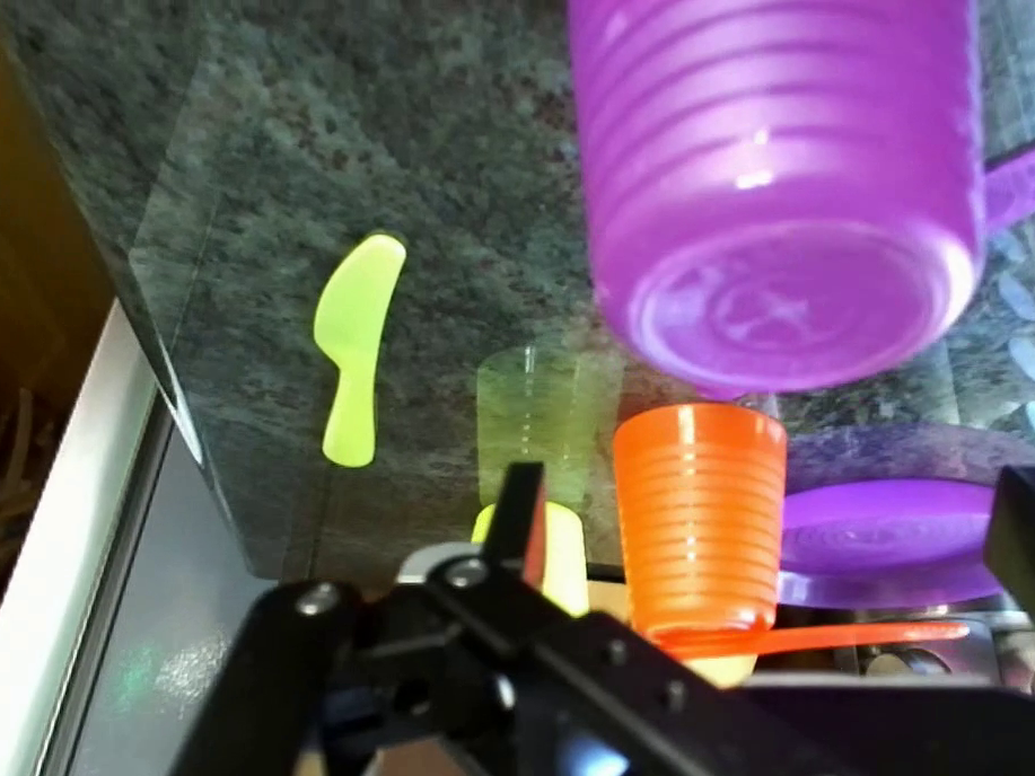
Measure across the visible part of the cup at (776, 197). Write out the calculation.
Real span ≈ 5.7 cm
Edges: (585, 197), (985, 197)
Span in pixels = 985 - 585 = 400 px
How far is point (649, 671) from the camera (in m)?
0.088
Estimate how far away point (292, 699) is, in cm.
8.9
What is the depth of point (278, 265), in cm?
26.0
